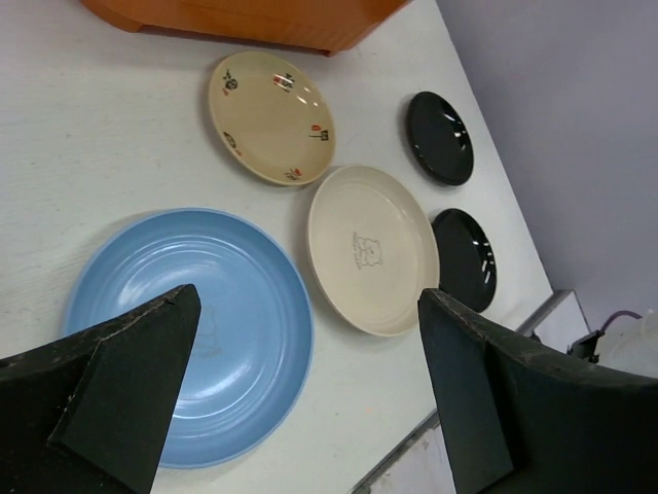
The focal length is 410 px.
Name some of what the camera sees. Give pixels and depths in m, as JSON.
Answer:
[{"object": "light blue plate", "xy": [226, 309], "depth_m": 0.354}]

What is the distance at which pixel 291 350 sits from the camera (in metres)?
0.374

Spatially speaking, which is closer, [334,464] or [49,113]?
[49,113]

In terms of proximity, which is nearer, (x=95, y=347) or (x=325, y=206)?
(x=95, y=347)

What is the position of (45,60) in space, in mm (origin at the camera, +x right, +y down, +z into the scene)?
(-218, -151, 316)

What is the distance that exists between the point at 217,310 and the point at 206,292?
0.71 inches

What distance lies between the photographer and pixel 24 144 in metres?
0.294

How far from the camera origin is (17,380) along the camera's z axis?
0.213ft

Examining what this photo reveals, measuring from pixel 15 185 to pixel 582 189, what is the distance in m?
0.802

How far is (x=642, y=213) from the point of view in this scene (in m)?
0.657

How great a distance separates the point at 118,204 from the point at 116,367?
0.873 feet

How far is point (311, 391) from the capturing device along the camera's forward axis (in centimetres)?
38.8

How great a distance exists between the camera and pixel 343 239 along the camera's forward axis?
1.500 ft

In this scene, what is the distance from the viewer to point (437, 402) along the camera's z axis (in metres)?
0.126

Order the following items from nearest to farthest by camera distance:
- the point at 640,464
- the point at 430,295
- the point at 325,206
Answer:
the point at 640,464
the point at 430,295
the point at 325,206

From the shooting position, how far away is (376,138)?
537 mm

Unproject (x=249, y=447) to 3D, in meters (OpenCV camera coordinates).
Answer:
(-0.056, 0.153, 0.313)

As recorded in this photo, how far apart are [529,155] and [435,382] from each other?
0.749 m
